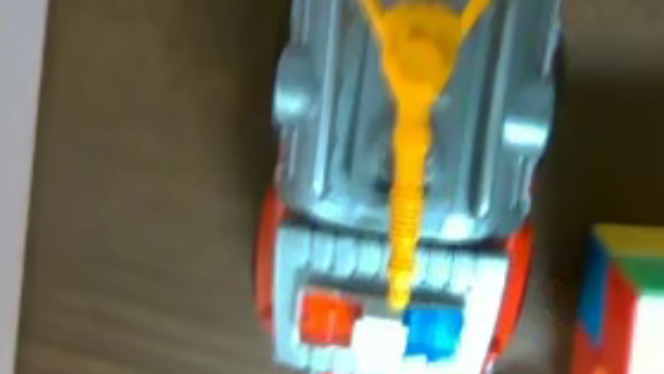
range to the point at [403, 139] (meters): 0.121
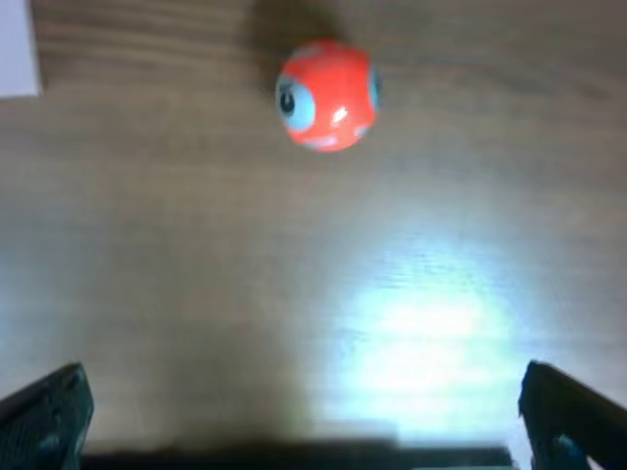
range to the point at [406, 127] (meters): 0.293
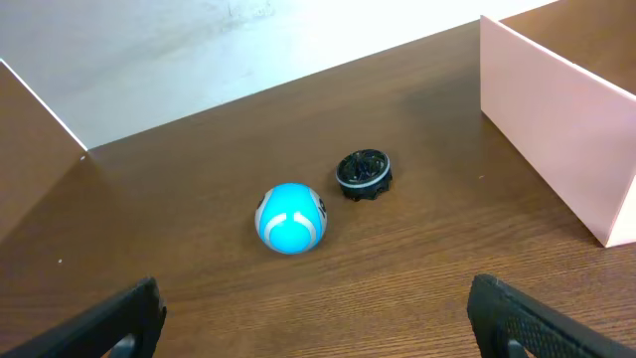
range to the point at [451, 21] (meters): 0.528
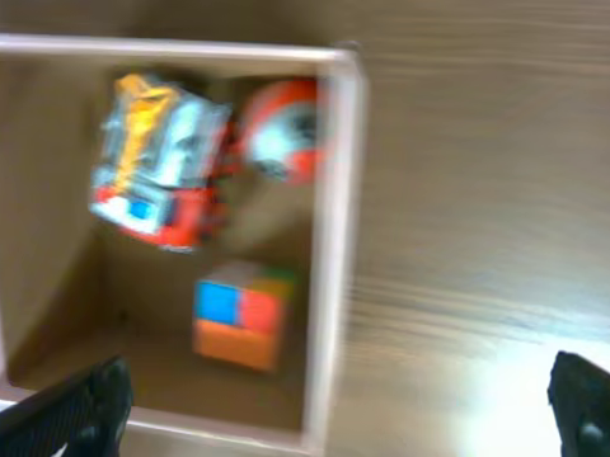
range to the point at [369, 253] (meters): 0.278
